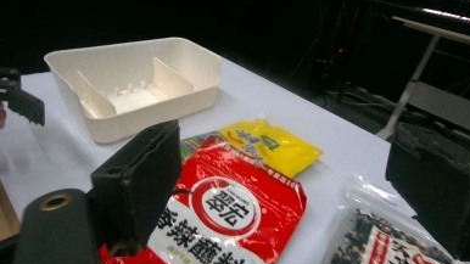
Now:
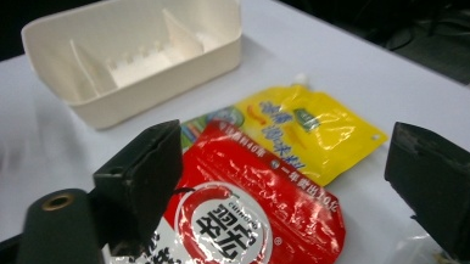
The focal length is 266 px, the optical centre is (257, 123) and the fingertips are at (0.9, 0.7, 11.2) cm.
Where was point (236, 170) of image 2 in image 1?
[229, 169]
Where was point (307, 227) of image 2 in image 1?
[283, 202]
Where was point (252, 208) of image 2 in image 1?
[244, 192]
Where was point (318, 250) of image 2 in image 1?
[291, 214]
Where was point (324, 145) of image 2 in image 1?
[284, 157]
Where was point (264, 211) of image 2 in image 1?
[252, 193]
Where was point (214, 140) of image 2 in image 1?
[211, 148]
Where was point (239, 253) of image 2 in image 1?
[238, 220]
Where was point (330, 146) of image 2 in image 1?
[288, 158]
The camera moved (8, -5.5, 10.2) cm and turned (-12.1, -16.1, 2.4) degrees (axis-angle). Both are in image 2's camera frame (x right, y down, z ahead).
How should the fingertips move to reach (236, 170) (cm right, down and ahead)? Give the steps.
Match in image 1: (229, 169)
Lens distortion: small
Without the rotation = (229, 169) rotated by (12.1, 16.1, -2.4) degrees = (305, 112)
Shift in x = 305 − 236 = 69 px
Pixels from centre = 305 − 257 = 48 px
Depth = (focal length × move right − pixels from centre × move ahead) / shift = (266 × 8 − 48 × 10.2) / 69 = (2128 − 489.6) / 69 = 1638.4 / 69 = 23.7 cm
Right of the camera = (x − centre x) × depth / focal length = (236 − 257) × 23.7 / 266 = -1.9 cm
Down from the camera = (y − centre y) × depth / focal length = (170 − 123) × 23.7 / 266 = 4.2 cm
Offset = (right, down, depth) − fingertips = (-1.9, 4.2, 23.7) − (0.9, 0.7, 11.2) = (-2.8, 3.5, 12.5) cm
Between the fingers? no
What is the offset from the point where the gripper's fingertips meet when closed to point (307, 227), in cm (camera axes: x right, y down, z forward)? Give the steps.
Match in image 1: (283, 202)
Lens distortion: small
Without the rotation = (283, 202) rotated by (12.1, 16.1, -2.4) degrees = (363, 144)
Shift in y = 144 − 227 = -83 px
Pixels from centre = 144 − 123 = 21 px
Depth = (focal length × move down − pixels from centre × move ahead) / shift = (266 × (-5.5) − 21 × 10.2) / (-83) = (-1463 − 214.2) / (-83) = -1677.2 / (-83) = 20.2 cm
Right of the camera = (x − centre x) × depth / focal length = (307 − 257) × 20.2 / 266 = 3.8 cm
Down from the camera = (y − centre y) × depth / focal length = (227 − 123) × 20.2 / 266 = 7.9 cm
Offset = (right, down, depth) − fingertips = (3.8, 7.9, 20.2) − (0.9, 0.7, 11.2) = (2.9, 7.2, 9.0) cm
Between the fingers? no
